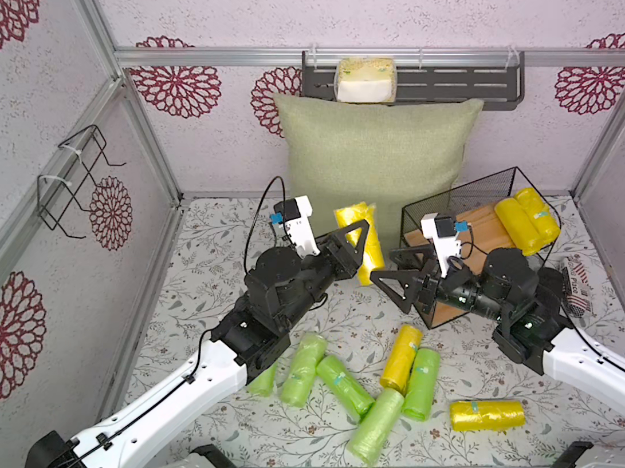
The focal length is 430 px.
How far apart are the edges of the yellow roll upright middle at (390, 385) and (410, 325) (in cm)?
13.4
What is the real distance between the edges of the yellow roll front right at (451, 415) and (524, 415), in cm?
13.7
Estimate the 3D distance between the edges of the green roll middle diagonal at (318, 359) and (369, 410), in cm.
14.3
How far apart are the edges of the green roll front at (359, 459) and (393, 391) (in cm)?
13.8
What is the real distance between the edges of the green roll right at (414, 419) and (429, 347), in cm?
14.5
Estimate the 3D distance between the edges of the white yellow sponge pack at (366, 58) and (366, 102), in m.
0.097
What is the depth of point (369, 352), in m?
0.932
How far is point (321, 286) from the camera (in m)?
0.615
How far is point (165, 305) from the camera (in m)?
1.008
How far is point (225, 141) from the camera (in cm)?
113.6
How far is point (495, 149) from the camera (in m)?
1.177
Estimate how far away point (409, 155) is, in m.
0.883
